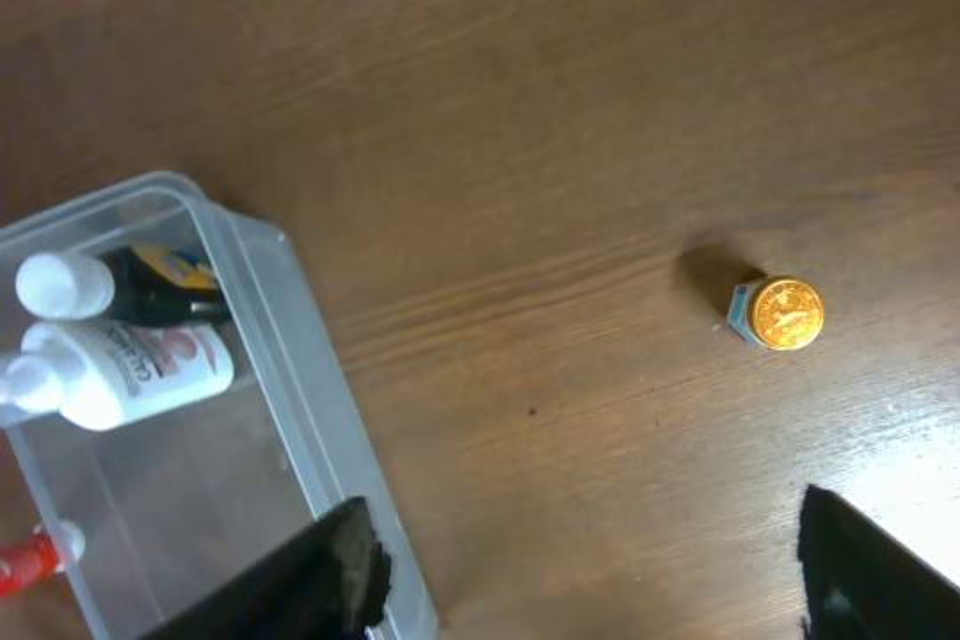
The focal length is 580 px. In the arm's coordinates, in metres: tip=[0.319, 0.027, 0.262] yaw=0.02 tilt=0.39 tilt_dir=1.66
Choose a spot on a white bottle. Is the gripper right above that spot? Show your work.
White bottle: at (109, 372)
Going straight down, the gripper lands at: (577, 354)
Error right in the picture ≈ -0.229 m
Error up in the picture ≈ -0.001 m
Picture right, in the arm's axes = (cos(yaw), sin(yaw)) = (cos(0.02), sin(0.02)) = (1.000, 0.020)
Picture up, in the arm's axes = (-sin(yaw), cos(yaw)) = (-0.020, 1.000)
Move = error right × picture right + error up × picture up = -0.229 × (1.000, 0.020) + (-0.001) × (-0.020, 1.000) = (-0.229, -0.006) m
New position = tip + move = (0.319, 0.027) + (-0.229, -0.006) = (0.090, 0.021) m
Distance to move = √((-0.229)² + (-0.006)²) = 0.229 m
Lined up (within 0.02 m)? 0.229 ≥ 0.02, so no
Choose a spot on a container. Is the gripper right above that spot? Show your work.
Container: at (191, 488)
Going straight down, the gripper lands at: (577, 354)
Error right in the picture ≈ -0.257 m
Error up in the picture ≈ -0.093 m
Picture right, in the arm's axes = (cos(yaw), sin(yaw)) = (cos(0.02), sin(0.02)) = (1.000, 0.020)
Picture up, in the arm's axes = (-sin(yaw), cos(yaw)) = (-0.020, 1.000)
Move = error right × picture right + error up × picture up = -0.257 × (1.000, 0.020) + (-0.093) × (-0.020, 1.000) = (-0.255, -0.098) m
New position = tip + move = (0.319, 0.027) + (-0.255, -0.098) = (0.064, -0.071) m
Distance to move = √((-0.255)² + (-0.098)²) = 0.273 m
Lined up (within 0.02 m)? 0.273 ≥ 0.02, so no
